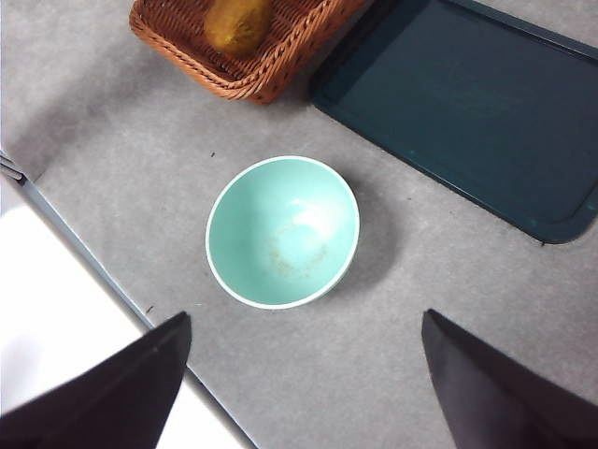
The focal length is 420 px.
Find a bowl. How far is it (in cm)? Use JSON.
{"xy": [283, 232], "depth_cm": 37.0}
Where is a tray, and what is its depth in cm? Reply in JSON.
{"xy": [467, 103], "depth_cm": 36.2}
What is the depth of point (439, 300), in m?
0.32
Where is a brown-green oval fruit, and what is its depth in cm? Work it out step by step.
Location: (237, 24)
Endpoints: (204, 29), (267, 29)
Span in pixels = 267 − 204 = 63 px
Physical span ≈ 6.4 cm
Distance from the camera = focal length × physical span ÷ span in pixels = 420 × 6.4 ÷ 63 = 42.7 cm
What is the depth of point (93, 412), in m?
0.08
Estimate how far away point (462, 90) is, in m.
0.37
